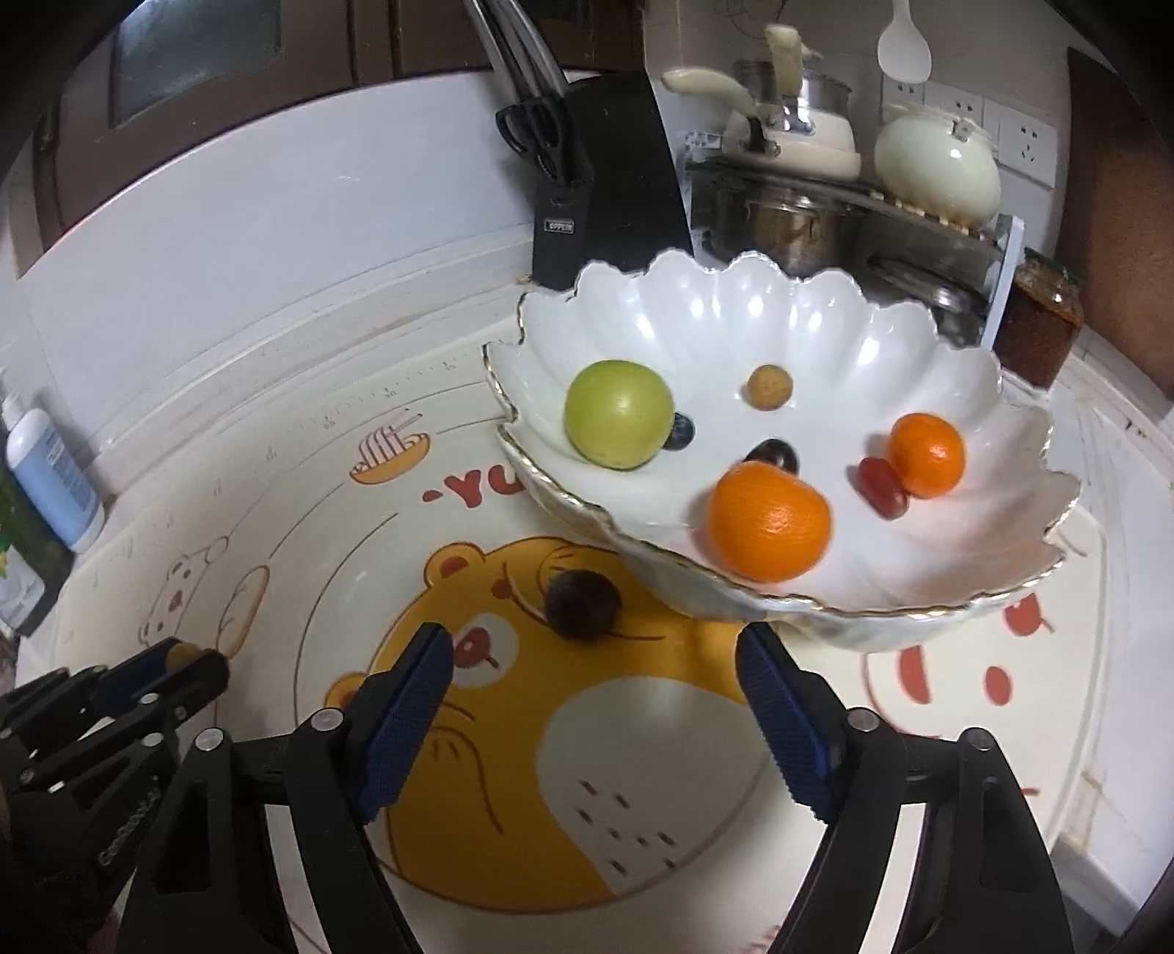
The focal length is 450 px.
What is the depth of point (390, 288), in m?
0.366
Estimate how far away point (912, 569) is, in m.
0.162
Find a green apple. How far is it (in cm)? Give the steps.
Pixel: (617, 415)
Endpoints: (565, 403), (671, 425)
Apparent span = √((671 - 565)² + (425 - 403)²) = 108 px
Real span ≈ 4.7 cm
Distance from the camera = focal length · real span / apparent span = 450 · 4.7 / 108 = 19.6 cm
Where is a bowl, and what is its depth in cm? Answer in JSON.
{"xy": [968, 551], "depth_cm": 15.2}
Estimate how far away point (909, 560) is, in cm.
16.6
